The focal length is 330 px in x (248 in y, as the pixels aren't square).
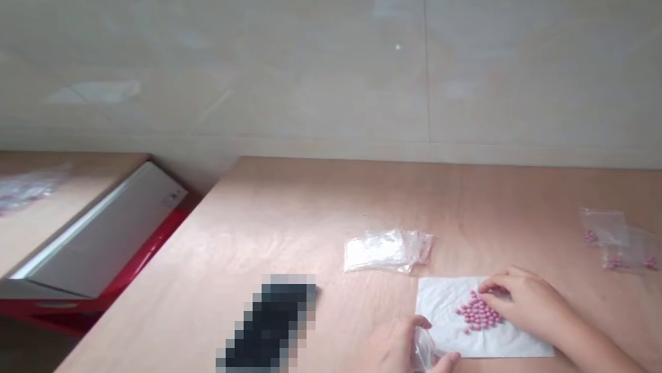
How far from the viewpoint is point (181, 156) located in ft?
2.757

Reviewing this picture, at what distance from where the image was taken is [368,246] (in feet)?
1.715

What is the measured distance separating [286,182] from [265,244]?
0.179 metres

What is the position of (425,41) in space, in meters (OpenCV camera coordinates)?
(0.134, -0.268, 0.468)

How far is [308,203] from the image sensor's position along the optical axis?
2.096 ft

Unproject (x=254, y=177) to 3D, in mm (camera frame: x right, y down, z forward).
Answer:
(-133, -19, 735)

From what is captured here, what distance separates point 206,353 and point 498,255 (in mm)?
418

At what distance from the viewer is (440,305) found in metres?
0.407

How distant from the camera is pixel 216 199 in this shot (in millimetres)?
705

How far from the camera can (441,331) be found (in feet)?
1.250

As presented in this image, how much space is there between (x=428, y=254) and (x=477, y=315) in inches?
5.49

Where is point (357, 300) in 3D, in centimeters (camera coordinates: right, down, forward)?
(3.5, 21.4, 45.9)

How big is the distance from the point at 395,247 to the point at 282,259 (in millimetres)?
177

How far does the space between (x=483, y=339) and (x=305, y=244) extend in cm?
33.2

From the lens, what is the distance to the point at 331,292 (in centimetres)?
48.3

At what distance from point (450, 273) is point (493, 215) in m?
0.163

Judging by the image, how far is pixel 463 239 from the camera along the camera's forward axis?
48.6 cm

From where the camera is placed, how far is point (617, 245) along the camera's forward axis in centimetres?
38.6
